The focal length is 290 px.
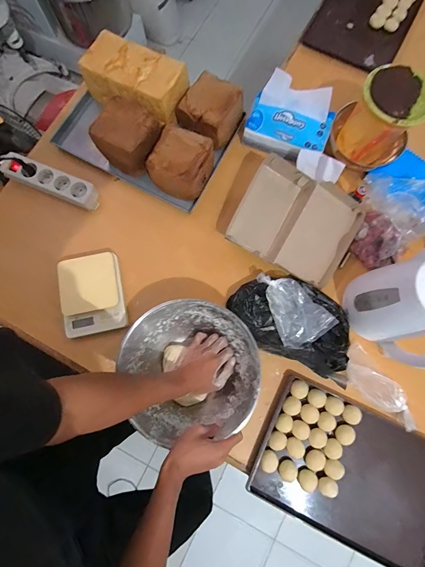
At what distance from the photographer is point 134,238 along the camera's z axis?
0.69 meters

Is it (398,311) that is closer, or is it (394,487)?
(398,311)

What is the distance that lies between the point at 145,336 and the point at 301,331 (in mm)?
322

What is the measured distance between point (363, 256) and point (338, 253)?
6.2cm

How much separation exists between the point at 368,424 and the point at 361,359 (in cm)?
14.5

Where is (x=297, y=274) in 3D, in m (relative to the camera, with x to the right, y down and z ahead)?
(0.198, -0.021, 0.676)

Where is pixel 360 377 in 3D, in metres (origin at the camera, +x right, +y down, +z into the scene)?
(0.299, 0.191, 0.587)

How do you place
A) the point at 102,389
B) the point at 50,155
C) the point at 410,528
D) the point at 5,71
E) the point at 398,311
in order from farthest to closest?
the point at 5,71 > the point at 50,155 > the point at 410,528 > the point at 398,311 > the point at 102,389

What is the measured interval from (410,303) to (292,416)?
31.3cm

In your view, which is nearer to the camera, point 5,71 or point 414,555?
point 414,555

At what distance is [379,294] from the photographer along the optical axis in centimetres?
51.2

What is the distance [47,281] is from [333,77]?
947 mm

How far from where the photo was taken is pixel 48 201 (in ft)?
2.29

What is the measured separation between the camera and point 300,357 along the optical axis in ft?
1.78

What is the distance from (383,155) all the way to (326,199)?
0.19 metres

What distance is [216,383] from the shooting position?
1.867 ft

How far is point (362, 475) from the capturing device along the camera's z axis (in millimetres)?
610

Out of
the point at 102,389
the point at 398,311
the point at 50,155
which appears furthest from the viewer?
the point at 50,155

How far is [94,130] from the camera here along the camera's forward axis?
62.6cm

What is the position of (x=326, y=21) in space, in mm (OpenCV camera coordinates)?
(311, -713, 792)

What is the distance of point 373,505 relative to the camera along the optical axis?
0.59 m

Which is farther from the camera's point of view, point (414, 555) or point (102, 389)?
point (414, 555)

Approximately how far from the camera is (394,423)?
0.59m
